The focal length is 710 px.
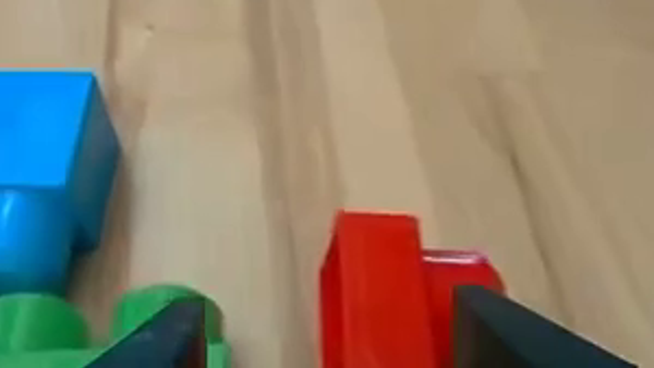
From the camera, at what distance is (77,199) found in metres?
0.169

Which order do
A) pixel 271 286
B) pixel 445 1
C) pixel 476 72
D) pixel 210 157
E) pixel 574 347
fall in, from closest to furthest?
pixel 574 347, pixel 271 286, pixel 210 157, pixel 476 72, pixel 445 1

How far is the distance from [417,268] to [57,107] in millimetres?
98

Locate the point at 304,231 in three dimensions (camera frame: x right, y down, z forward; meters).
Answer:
(-0.007, 0.013, 0.190)

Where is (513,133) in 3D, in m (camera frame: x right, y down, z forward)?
(0.053, -0.014, 0.212)

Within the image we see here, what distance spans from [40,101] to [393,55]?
111mm

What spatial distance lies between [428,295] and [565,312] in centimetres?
4.7

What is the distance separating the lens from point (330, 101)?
219 millimetres

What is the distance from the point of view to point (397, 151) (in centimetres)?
20.7

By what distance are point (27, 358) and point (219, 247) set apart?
0.210 feet

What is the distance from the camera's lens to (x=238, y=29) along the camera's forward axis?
0.238 meters

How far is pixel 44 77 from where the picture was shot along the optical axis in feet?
0.596

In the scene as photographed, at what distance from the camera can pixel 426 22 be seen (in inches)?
9.48

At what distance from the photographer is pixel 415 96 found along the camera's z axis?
0.221 m

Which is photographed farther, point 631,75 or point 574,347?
point 631,75

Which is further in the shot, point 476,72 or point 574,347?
point 476,72

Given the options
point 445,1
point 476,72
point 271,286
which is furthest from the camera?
point 445,1

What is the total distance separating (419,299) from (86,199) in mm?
88

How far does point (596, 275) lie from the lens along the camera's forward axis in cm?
18.5

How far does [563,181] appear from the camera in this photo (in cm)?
20.2

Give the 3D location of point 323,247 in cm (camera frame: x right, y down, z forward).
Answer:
(-0.1, 1.7, 18.8)

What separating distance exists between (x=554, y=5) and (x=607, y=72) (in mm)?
33

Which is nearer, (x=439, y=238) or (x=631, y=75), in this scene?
(x=439, y=238)
